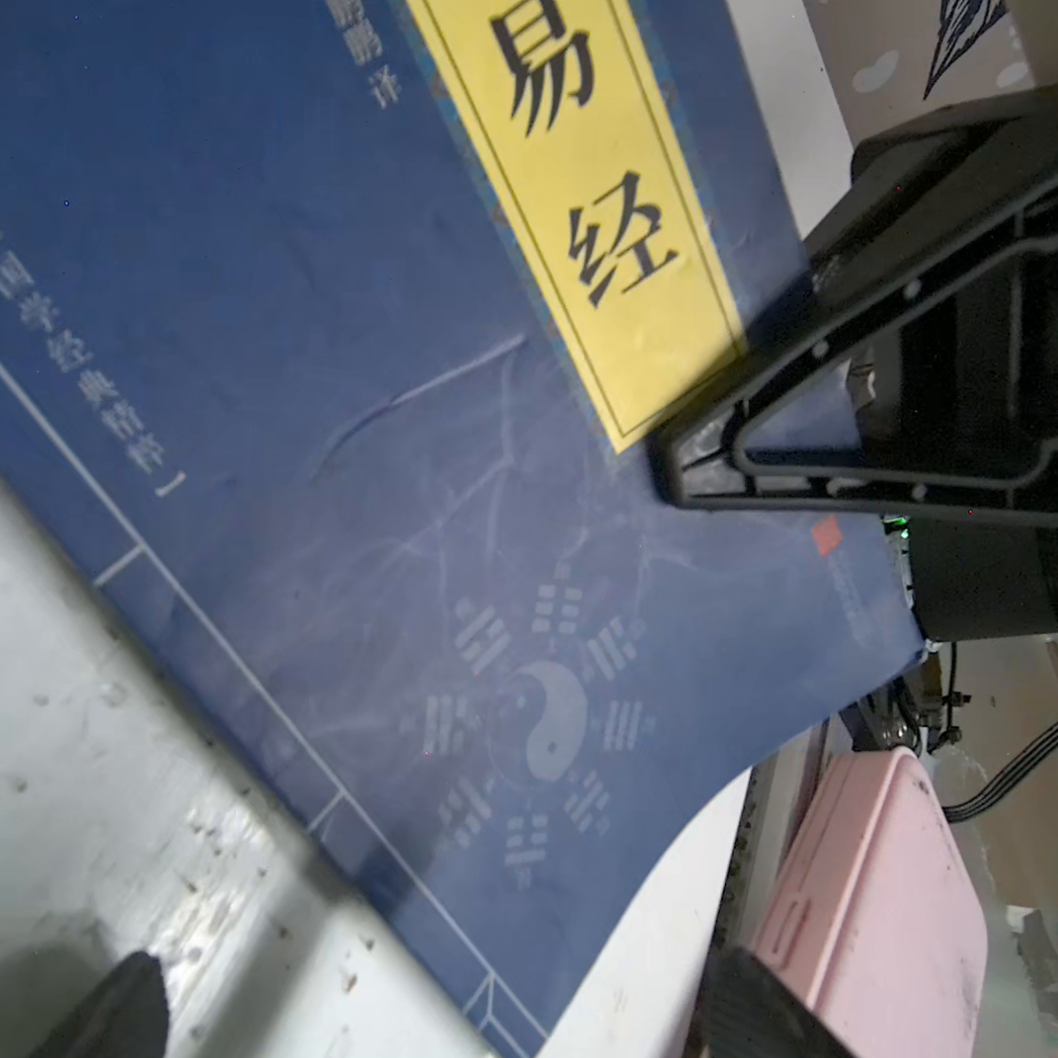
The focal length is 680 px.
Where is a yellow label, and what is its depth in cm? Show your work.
Location: (543, 65)
Endpoints: (512, 226), (680, 151)
Size in pixels = sqrt((680 - 512)**2 + (226 - 151)**2) = 184 px
True size ~ 3.0 cm
Depth = focal length * true size / size in pixels = 680 * 3.0 / 184 = 11.1 cm
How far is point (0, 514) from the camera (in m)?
0.095
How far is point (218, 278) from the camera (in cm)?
10.0
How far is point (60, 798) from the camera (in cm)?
9.7
